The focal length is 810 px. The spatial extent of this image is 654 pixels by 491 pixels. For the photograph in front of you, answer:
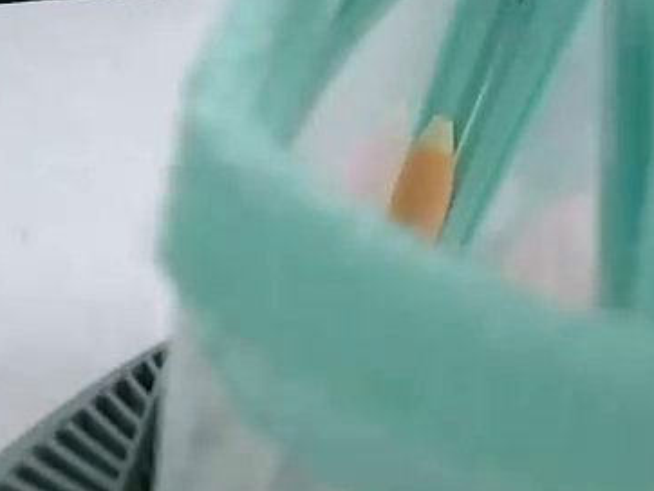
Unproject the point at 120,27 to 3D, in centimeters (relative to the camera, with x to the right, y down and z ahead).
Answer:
(-11.3, -11.9, 43.4)

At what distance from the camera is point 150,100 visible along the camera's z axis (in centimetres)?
39.6

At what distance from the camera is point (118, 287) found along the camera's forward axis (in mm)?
315

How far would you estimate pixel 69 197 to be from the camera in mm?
348

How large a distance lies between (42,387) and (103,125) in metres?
0.146

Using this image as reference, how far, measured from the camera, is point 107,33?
430 mm

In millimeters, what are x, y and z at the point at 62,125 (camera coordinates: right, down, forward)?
(-127, -57, 379)

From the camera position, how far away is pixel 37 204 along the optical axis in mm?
343

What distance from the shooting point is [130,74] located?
1.340 feet

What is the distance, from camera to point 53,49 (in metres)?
0.418

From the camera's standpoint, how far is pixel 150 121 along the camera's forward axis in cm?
38.6
